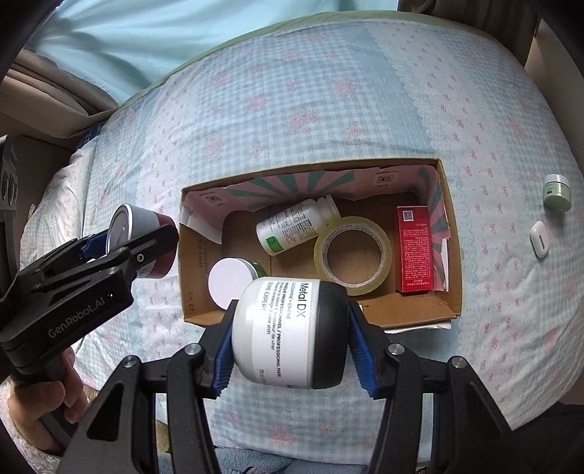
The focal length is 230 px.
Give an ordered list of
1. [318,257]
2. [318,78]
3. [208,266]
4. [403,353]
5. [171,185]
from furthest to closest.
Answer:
1. [171,185]
2. [318,78]
3. [208,266]
4. [318,257]
5. [403,353]

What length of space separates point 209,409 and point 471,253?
52.2 centimetres

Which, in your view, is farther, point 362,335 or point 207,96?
point 207,96

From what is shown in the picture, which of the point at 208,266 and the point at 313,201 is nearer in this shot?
the point at 313,201

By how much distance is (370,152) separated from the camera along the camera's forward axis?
0.30m

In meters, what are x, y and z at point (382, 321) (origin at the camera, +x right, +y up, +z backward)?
(0.086, -0.069, -0.195)

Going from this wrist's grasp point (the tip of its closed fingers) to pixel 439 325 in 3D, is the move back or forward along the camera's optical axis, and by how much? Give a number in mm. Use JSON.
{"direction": "forward", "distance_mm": 48}

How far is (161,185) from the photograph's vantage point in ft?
1.32

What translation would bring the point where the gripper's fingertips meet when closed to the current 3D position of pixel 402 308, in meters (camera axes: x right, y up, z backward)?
(0.117, -0.026, -0.084)

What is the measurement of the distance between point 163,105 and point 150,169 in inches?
8.08

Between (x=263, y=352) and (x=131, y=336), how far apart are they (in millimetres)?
522

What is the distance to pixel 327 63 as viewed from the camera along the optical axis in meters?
0.32

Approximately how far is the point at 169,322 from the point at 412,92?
0.62 m

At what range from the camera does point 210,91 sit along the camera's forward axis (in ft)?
1.29

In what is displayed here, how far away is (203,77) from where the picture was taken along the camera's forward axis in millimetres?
406

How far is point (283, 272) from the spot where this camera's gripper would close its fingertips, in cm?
18.9

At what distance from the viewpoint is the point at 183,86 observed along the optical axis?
1.389 ft

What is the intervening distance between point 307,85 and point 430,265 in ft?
1.20

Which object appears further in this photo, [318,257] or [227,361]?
[318,257]

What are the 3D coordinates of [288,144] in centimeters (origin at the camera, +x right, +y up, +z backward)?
(-0.7, 16.9, -33.0)

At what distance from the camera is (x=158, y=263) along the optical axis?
0.470 ft

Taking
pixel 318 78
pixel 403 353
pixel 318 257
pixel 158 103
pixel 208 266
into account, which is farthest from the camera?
pixel 158 103

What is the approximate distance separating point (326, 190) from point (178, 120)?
16.21 inches

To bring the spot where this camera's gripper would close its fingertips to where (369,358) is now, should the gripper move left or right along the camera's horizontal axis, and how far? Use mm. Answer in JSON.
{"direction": "right", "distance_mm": 27}

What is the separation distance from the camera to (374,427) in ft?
0.82

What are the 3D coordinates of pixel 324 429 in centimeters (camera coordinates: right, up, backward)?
(5.2, -28.9, -27.2)

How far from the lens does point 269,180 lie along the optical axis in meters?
0.25
